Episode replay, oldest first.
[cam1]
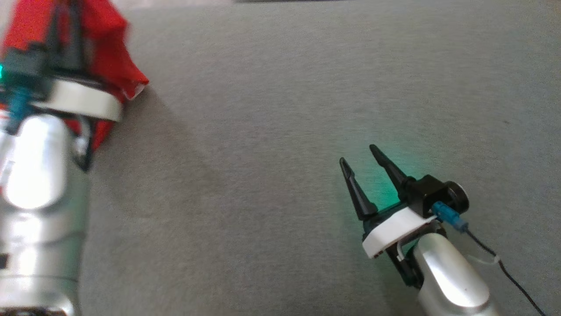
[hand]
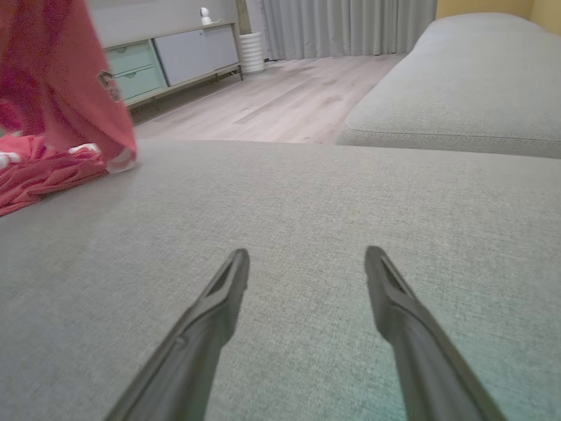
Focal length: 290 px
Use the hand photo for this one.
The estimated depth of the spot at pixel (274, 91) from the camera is 2358 millimeters.
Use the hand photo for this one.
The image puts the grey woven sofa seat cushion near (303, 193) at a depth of 245 millimeters.
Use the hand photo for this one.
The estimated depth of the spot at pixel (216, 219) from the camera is 234 millimeters.
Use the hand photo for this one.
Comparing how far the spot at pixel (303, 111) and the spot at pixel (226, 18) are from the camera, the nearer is the spot at pixel (303, 111).
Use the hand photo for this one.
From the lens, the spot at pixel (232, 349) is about 138 millimeters away.
